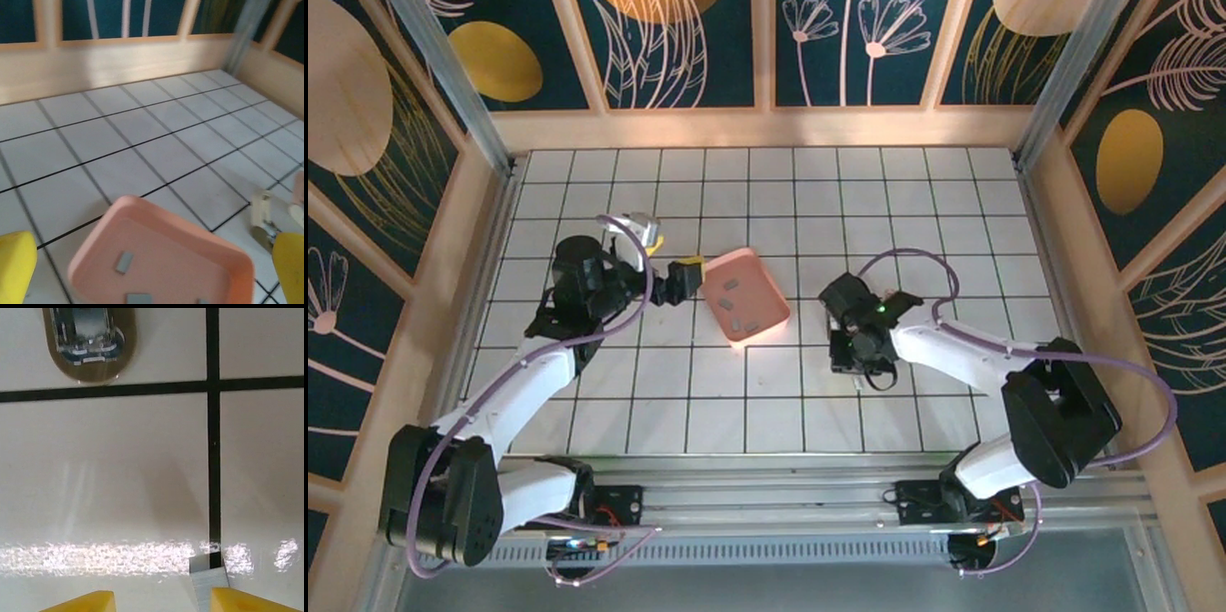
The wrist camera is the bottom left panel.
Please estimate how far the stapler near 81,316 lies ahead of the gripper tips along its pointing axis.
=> 40 mm
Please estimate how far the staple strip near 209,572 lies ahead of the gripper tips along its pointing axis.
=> 33 mm
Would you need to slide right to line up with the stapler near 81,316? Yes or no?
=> no
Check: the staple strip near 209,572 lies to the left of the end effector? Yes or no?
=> no
